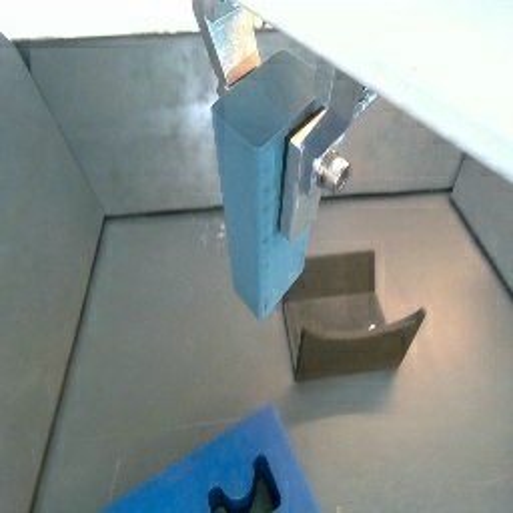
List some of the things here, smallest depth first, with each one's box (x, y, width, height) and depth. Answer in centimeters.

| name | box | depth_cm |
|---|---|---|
| blue board with cutout | [104, 405, 217, 108] | 24.9 |
| brown curved bracket | [285, 252, 140, 129] | 37.5 |

